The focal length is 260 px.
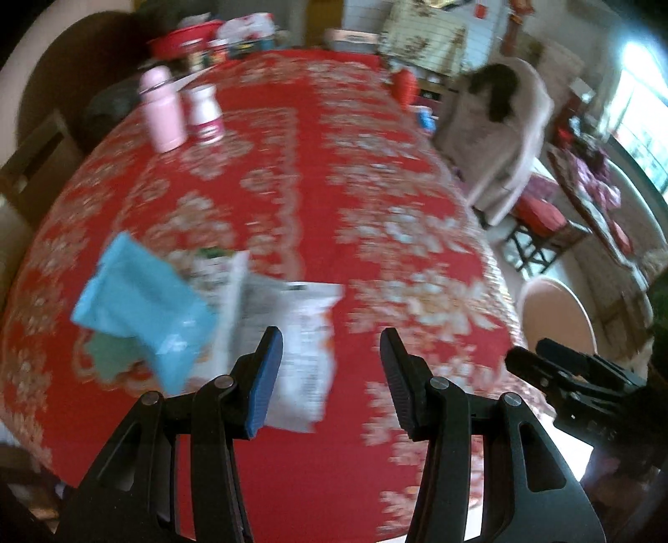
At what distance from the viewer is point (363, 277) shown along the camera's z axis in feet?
0.843

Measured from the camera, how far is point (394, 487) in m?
0.151

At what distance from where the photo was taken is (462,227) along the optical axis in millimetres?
316

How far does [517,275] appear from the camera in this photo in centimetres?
125.7

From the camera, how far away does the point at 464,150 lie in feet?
2.671

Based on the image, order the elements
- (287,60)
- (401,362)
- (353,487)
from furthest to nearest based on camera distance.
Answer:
(287,60), (353,487), (401,362)

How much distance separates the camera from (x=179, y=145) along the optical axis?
14.76 inches

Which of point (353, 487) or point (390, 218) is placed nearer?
point (353, 487)

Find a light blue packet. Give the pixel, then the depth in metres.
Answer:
(142,309), 0.144 metres

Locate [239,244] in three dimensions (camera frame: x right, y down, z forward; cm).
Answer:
(-9.8, -3.1, 26.6)

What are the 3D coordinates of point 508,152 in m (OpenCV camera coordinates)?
(0.528, -0.357, 0.565)

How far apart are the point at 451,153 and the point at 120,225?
44.93 inches

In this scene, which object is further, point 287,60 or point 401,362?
point 287,60

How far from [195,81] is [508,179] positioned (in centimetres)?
108.8

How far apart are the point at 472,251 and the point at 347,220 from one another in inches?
6.48

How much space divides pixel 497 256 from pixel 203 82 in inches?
66.34

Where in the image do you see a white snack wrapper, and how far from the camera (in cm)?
(292, 334), 19.4 cm

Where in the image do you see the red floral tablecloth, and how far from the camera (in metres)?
(292,175), 0.336 metres

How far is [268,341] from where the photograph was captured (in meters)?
0.103

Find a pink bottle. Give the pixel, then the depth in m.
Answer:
(163,112), 0.303 m

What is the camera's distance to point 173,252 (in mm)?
253
